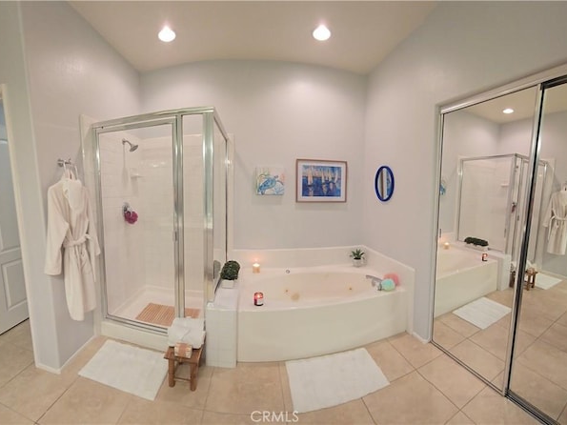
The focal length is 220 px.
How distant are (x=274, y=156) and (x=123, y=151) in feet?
5.38

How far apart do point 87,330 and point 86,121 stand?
5.93 ft

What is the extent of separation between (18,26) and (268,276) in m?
2.68

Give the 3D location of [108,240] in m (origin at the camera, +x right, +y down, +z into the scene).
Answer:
(-1.75, 0.28, 2.07)

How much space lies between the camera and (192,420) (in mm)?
1263

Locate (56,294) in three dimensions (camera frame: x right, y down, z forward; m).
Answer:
(-1.69, 0.61, 1.54)

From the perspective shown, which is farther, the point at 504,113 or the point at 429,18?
the point at 429,18

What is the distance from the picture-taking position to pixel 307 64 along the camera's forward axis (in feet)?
8.14

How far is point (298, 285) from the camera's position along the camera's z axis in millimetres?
2564

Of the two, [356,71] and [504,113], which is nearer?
[504,113]

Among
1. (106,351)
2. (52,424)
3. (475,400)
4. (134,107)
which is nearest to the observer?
(52,424)

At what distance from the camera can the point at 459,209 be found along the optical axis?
6.19 ft

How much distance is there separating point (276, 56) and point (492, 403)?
3.40 m

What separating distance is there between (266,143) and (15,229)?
2686 millimetres

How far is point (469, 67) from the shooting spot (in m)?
1.60

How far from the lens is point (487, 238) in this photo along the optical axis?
5.67 feet

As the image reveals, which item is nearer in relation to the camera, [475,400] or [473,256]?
[475,400]

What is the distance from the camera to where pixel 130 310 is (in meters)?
2.20

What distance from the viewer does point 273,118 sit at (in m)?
2.50

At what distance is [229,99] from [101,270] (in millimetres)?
2185

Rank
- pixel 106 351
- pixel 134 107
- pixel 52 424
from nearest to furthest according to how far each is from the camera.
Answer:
pixel 52 424 → pixel 106 351 → pixel 134 107

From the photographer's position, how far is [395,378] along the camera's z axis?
1.61 metres

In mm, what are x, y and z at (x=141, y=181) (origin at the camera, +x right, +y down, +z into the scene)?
(-1691, -367, 2487)
